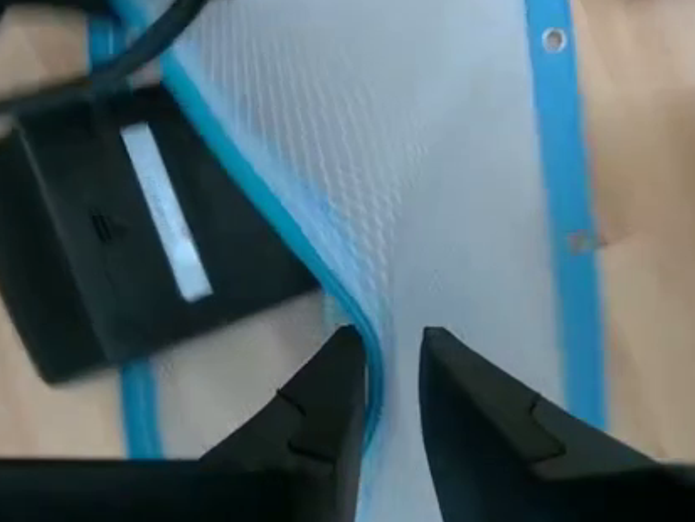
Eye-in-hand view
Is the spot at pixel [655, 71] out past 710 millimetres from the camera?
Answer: No
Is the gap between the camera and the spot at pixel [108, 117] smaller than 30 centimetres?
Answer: Yes
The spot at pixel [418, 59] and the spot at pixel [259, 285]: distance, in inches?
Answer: The distance is about 5.4 inches.
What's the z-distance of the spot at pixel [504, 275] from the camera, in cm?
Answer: Maybe 28.6 centimetres.
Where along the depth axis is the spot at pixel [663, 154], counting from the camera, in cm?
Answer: Around 29.9 centimetres.
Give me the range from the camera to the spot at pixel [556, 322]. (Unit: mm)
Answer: Around 291 millimetres.
